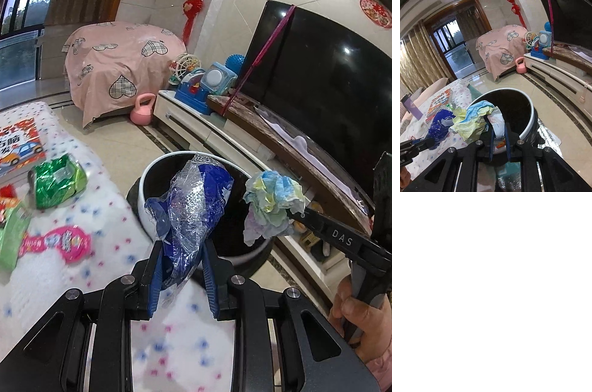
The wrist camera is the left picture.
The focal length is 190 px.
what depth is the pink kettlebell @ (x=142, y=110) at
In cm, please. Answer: The camera is 129.3 centimetres from the pink kettlebell @ (x=142, y=110).
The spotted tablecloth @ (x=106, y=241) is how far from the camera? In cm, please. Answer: It's roughly 19.2 centimetres from the lens.
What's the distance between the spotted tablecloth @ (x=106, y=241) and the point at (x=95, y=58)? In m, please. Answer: ~1.495 metres
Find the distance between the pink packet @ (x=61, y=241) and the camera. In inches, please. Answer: Approximately 6.2 inches.
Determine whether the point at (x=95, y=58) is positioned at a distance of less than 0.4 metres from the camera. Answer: Nope
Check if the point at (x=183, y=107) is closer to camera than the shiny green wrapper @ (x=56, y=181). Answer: Nope
